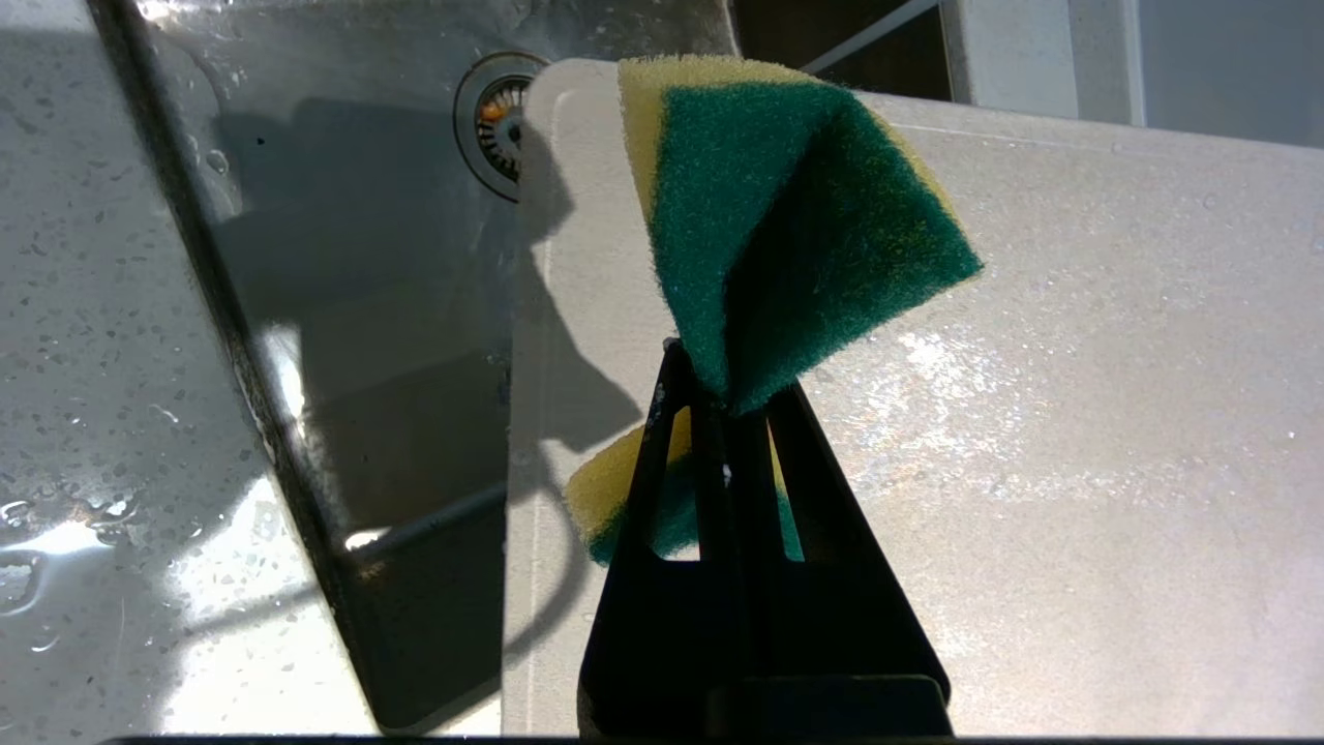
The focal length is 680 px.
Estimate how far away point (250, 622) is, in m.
0.25
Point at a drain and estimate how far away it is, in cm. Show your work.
Location: (493, 86)
Opposite edges: (480, 179), (506, 52)
Size in pixels = √((506 − 480)² + (179 − 52)²) = 130 px
Physical size ≈ 10.4 cm
Depth = focal length × physical size ÷ size in pixels = 680 × 10.4 ÷ 130 = 54.4 cm
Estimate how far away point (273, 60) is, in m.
0.44
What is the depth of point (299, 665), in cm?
26.3
